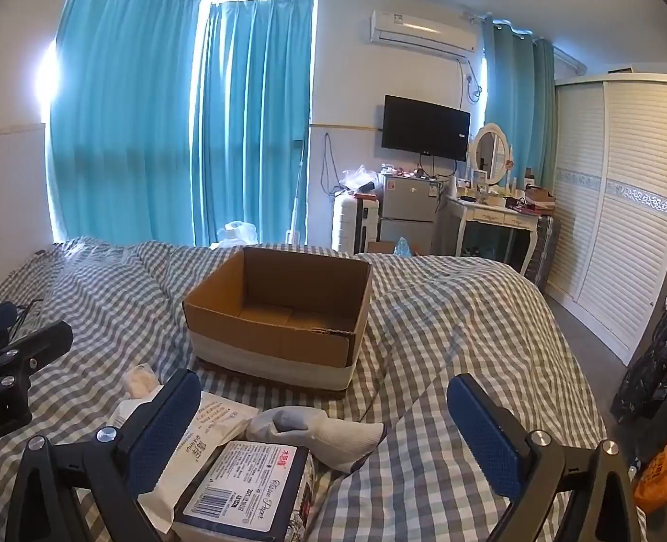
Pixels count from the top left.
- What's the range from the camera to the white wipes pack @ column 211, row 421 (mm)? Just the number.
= 228
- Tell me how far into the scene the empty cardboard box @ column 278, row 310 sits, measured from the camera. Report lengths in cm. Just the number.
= 50.1
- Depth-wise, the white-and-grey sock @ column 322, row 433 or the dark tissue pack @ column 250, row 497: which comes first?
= dark tissue pack
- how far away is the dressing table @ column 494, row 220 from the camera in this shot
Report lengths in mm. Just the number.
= 1938
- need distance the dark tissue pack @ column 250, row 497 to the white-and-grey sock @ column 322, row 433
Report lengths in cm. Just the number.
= 9.2
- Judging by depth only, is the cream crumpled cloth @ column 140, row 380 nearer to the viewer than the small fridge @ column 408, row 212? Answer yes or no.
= Yes.
